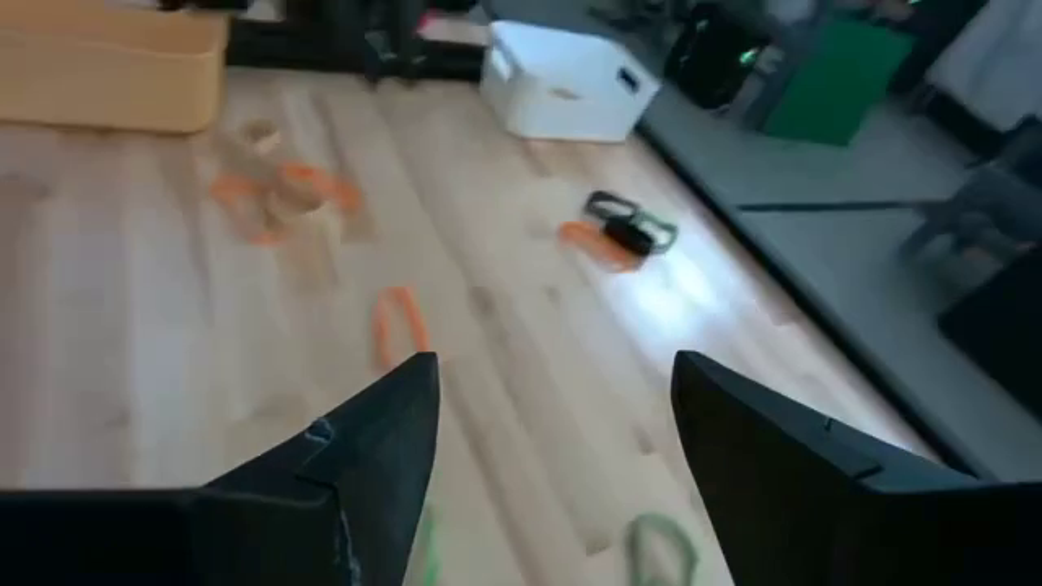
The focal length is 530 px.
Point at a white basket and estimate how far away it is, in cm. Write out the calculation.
Position in the image: (573, 78)
Edges: (482, 73), (649, 102)
Apparent size = sqrt((649 - 482)**2 + (102 - 73)**2) = 169 px
Physical size ~ 21.1 cm
Depth = focal length * physical size / apparent size = 530 * 21.1 / 169 = 66.2 cm
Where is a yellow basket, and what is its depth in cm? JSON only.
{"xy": [106, 65], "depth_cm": 39.3}
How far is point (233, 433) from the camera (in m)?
0.302
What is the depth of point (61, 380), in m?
0.293
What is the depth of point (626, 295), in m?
0.491
